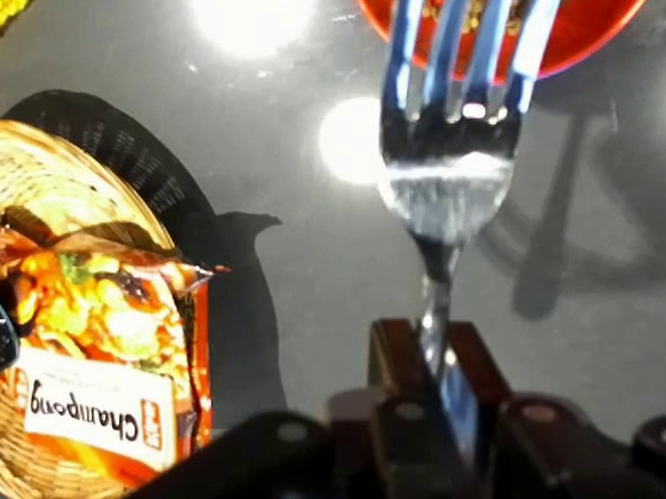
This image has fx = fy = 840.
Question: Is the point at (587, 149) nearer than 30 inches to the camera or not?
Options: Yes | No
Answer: Yes

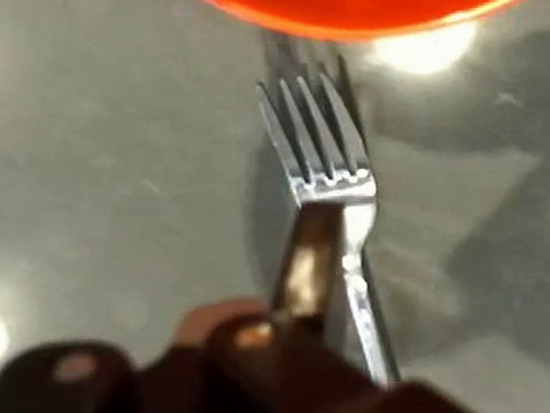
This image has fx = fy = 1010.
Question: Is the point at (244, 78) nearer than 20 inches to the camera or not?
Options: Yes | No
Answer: Yes

